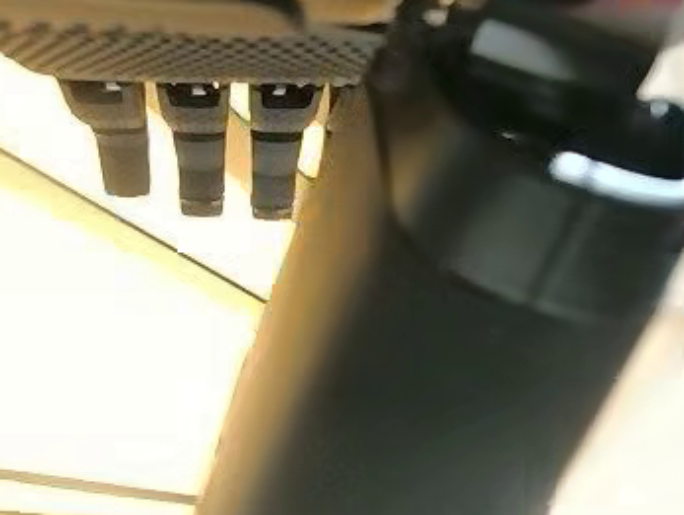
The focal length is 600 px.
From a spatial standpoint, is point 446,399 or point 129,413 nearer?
point 446,399

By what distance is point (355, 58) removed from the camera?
7.5 centimetres

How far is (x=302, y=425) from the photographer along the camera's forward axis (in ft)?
0.23

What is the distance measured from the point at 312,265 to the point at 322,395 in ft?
0.05

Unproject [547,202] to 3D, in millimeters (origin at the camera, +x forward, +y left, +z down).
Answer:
(54, -17, -5)

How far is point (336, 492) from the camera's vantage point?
0.07m

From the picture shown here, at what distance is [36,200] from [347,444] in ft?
1.61

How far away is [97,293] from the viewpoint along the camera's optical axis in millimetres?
549

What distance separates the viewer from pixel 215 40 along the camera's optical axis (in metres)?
0.07

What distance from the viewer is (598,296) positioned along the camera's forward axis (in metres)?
0.06

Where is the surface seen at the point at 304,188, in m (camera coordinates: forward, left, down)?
(0.144, 0.009, -0.016)

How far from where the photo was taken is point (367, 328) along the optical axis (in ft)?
0.20

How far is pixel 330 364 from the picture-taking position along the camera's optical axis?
0.07 m

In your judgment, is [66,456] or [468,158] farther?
[66,456]

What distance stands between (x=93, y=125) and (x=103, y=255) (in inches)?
18.14

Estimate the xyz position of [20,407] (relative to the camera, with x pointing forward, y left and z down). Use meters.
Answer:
(0.505, 0.285, 0.134)

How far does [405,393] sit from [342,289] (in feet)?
0.04

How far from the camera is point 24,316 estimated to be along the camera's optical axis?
1.622 ft

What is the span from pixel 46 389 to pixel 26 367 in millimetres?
31

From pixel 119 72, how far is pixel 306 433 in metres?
0.05

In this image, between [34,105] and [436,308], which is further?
[34,105]
